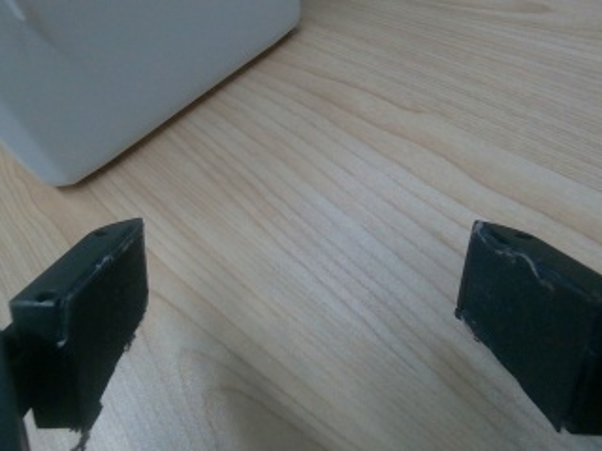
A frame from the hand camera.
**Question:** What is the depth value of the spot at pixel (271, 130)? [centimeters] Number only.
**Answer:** 17.6

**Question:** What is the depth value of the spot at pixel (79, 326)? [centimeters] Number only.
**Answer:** 6.5

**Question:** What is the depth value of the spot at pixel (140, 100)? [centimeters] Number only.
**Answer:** 16.4

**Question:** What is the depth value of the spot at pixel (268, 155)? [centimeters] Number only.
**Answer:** 16.8

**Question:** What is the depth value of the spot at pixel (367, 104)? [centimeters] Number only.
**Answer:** 18.0

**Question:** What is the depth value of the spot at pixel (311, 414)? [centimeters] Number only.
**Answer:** 10.9

